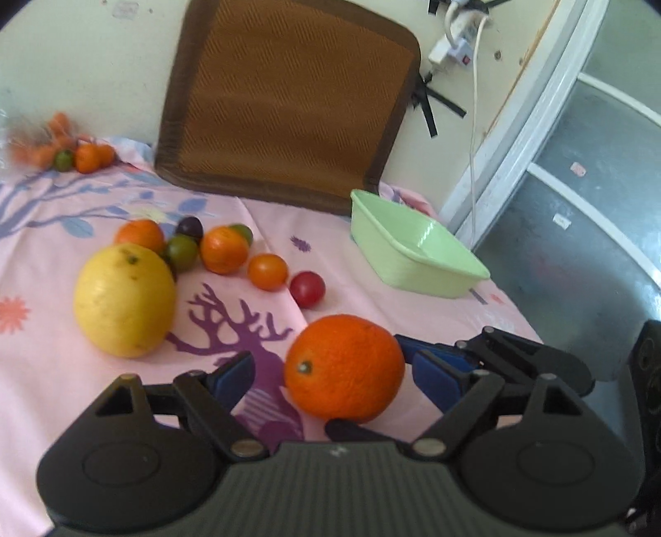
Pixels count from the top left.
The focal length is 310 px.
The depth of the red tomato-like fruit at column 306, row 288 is 0.241 m.
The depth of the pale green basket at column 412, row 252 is 0.304 m.
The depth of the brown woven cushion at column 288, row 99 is 0.394 m.
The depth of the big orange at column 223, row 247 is 0.221 m.
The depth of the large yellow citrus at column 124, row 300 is 0.124 m.
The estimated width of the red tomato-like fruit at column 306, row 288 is 0.028 m.
